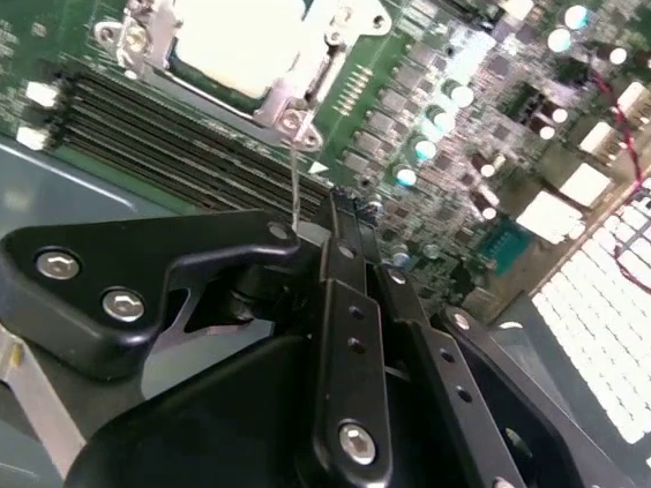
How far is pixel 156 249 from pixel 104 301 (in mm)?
18

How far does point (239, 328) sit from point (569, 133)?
6.91 inches

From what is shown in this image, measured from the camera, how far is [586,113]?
20.2cm

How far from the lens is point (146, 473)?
0.05 m

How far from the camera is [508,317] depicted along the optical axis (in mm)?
216

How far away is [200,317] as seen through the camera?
102 millimetres

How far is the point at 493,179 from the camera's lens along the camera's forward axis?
21.8cm

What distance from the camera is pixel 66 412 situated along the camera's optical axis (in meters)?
0.06

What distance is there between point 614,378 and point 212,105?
0.18 m

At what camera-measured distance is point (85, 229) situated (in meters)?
0.08

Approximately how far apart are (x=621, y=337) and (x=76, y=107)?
0.23 metres

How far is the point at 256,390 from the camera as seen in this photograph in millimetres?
72

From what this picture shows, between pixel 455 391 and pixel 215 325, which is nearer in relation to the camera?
pixel 455 391

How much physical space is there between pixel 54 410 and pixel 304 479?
0.04m

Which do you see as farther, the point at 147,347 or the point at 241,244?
the point at 241,244

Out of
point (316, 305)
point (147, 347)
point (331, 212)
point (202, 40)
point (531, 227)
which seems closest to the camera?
point (147, 347)

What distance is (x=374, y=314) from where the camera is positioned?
9.5 centimetres

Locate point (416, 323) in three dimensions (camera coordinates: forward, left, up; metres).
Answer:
(0.100, -0.020, -0.017)

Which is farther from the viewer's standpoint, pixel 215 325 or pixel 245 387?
pixel 215 325

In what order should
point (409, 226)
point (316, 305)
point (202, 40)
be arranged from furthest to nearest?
1. point (409, 226)
2. point (202, 40)
3. point (316, 305)

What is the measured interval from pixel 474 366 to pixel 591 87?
0.497ft

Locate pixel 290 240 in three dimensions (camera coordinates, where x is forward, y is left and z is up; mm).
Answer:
(111, 9, 1)

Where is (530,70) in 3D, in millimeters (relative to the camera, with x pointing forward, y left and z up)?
(194, -86, 72)
